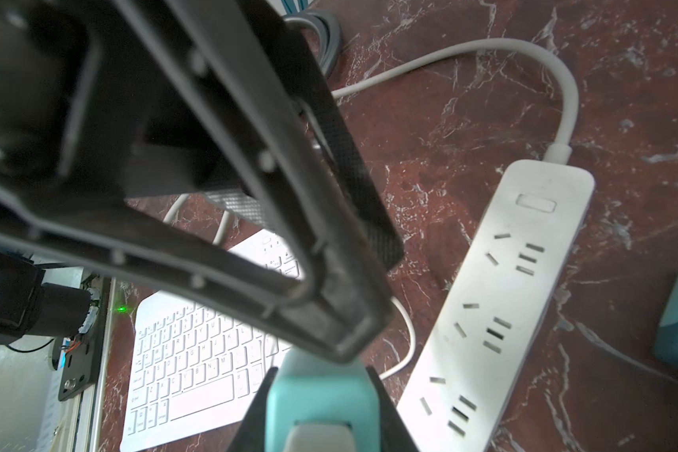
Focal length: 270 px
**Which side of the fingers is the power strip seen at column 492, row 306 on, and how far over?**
Right 9.1 centimetres

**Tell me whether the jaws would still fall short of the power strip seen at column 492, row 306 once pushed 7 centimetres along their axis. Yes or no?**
No

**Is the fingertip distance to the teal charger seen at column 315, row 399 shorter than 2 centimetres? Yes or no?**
No

